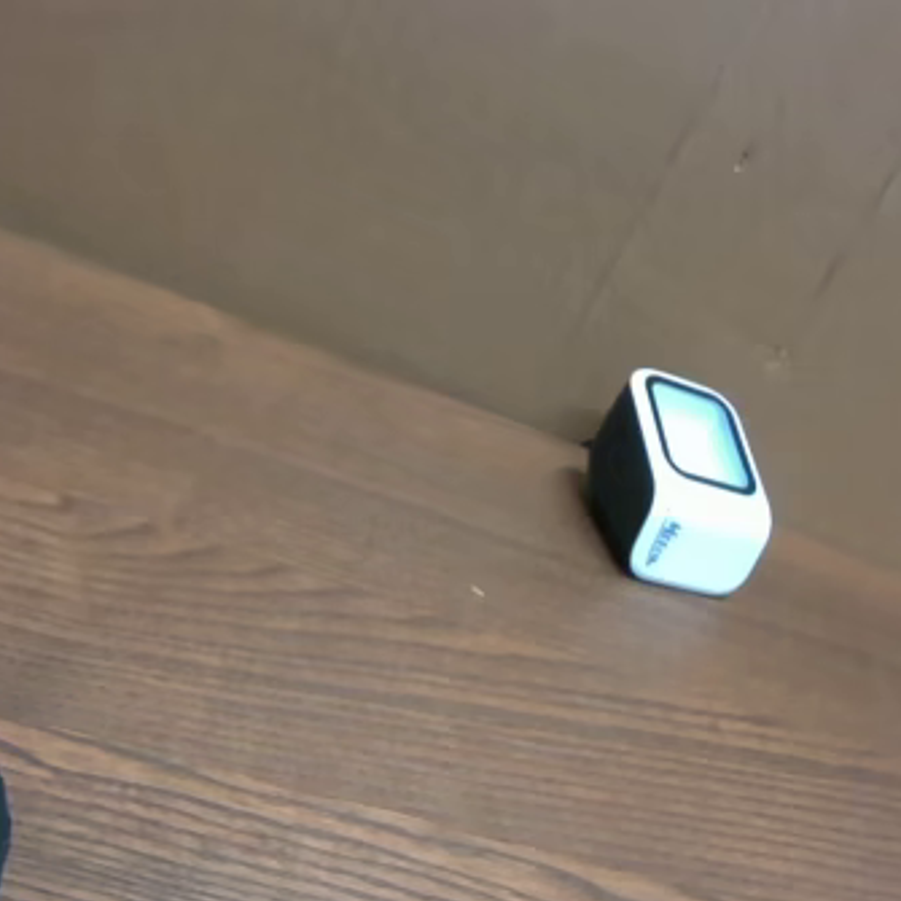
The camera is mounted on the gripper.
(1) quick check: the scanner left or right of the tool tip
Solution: right
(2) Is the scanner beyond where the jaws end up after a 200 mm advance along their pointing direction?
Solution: yes
